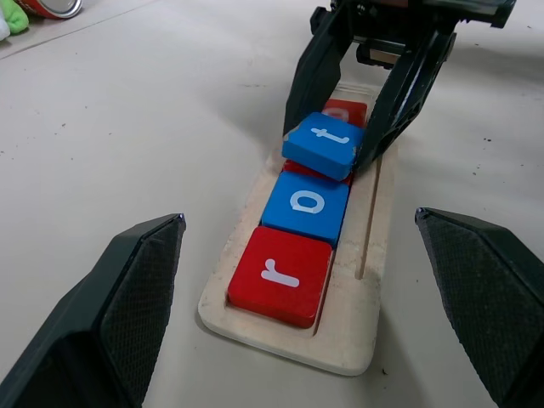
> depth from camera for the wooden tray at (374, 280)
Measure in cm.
Looks like 12.5 cm.
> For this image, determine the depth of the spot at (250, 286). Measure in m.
About 0.114 m.
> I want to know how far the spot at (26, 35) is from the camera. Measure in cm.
Depth: 27.1 cm.
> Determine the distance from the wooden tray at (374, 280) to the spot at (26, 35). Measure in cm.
32.9 cm or so.
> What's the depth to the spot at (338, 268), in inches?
Estimated at 5.0 in.
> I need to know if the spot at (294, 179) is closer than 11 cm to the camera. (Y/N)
N
